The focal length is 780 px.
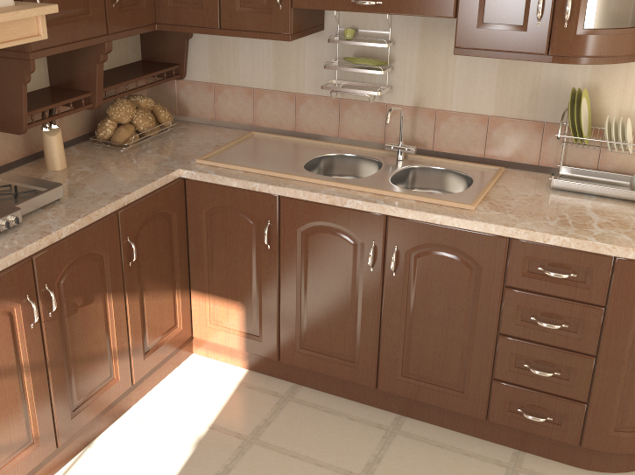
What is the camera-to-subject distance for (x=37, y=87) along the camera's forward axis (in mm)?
2943

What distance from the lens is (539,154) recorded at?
2.93 metres

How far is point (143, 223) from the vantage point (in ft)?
8.99

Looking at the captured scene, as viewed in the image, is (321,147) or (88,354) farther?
(321,147)

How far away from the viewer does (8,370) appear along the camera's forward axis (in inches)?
88.6

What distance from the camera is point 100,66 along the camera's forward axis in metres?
2.88

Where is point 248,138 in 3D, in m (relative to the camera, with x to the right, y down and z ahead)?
(-0.29, -0.42, 3.27)

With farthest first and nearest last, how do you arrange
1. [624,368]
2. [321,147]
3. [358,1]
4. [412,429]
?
[321,147] > [412,429] > [358,1] > [624,368]

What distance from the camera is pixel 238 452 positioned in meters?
2.70

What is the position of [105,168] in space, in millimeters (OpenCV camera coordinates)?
(-804, -262, 2897)

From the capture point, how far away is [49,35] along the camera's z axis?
2.54 metres

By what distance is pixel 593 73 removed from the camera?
2758 mm

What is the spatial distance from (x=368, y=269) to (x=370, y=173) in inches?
20.1

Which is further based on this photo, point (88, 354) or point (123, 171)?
point (123, 171)

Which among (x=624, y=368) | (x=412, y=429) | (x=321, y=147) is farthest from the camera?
(x=321, y=147)

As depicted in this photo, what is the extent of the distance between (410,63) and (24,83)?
1428 millimetres

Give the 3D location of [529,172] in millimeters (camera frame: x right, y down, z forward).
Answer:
(783, -241, 2931)

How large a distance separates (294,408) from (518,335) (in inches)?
34.9

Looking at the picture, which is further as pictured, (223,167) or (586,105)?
(223,167)

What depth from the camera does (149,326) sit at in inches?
114

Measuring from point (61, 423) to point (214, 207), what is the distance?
94cm

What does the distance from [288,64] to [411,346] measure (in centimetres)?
128

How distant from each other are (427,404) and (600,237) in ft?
2.91
